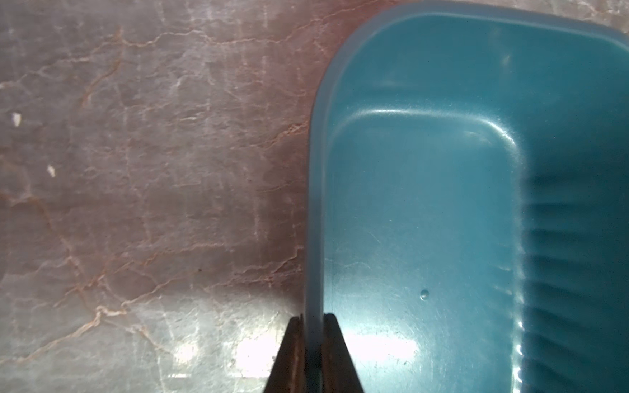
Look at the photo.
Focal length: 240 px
Is the surface at column 172, row 287 at less than 5.7 centimetres from the camera?
Nope.
Is the surface at column 29, row 71 at less than 5 centimetres from the camera?
Nope.
Is the surface at column 297, row 208 at less than 6.4 centimetres from the camera?
Nope.
Is the surface at column 224, row 98 at less than 10 centimetres from the camera?
Nope.
